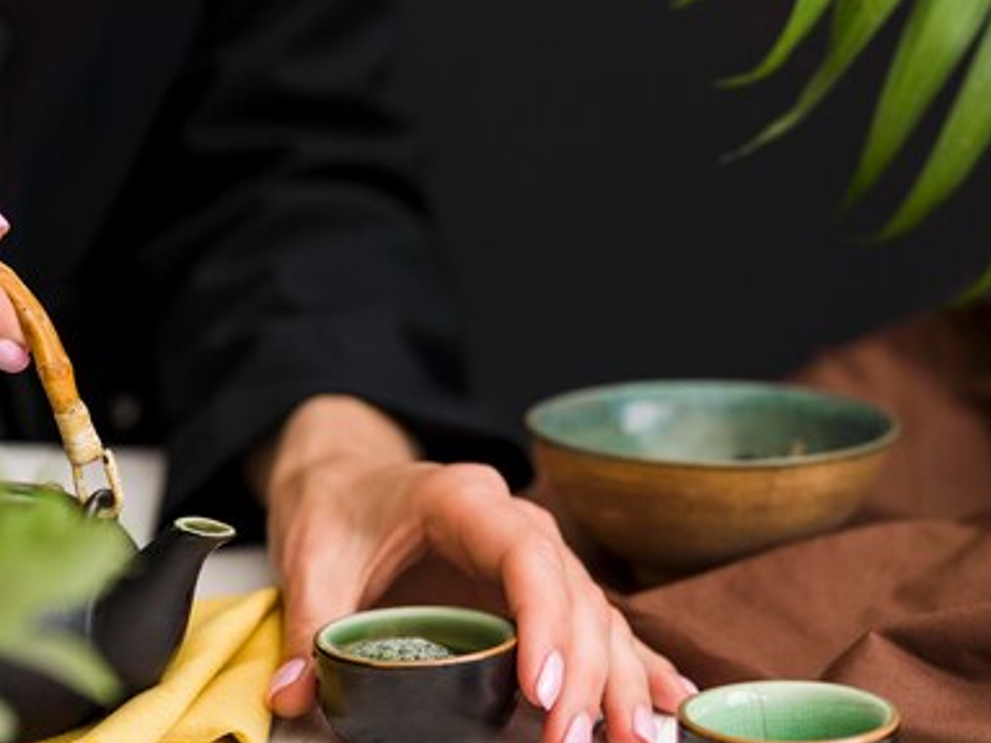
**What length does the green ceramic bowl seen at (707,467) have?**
0.4 feet

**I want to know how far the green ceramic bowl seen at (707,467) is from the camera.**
4.0 feet

